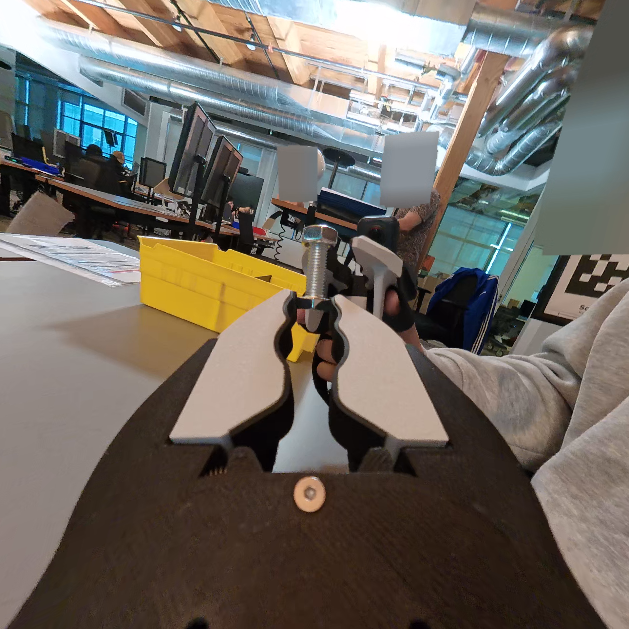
- Depth check: which is nearer the camera, the spot at pixel x=548, y=24 or the spot at pixel x=51, y=254?
A) the spot at pixel x=548, y=24
B) the spot at pixel x=51, y=254
- B
- Of the two, the spot at pixel x=404, y=391 and the spot at pixel x=557, y=49, which one is farther back?
A) the spot at pixel x=557, y=49
B) the spot at pixel x=404, y=391
- A
- camera distance: the spot at pixel x=224, y=395 less than the spot at pixel x=42, y=434?
A) Yes
B) No
- A
- What's the z-distance of the spot at pixel x=515, y=153 from the camera?
A) 71.2 centimetres
B) 146.8 centimetres
C) 624.7 centimetres
D) 302.9 centimetres
- D
- Give me the direct distance from the spot at pixel x=51, y=254 to the spot at pixel x=42, y=434.
A) 85.1 centimetres
B) 252.1 centimetres
C) 49.4 centimetres
D) 146.4 centimetres
- C
- How much is the distance from the spot at pixel x=548, y=24 to the spot at pixel x=404, y=391?
A) 110.2 centimetres
B) 65.2 centimetres
C) 314.5 centimetres
D) 186.2 centimetres
- C
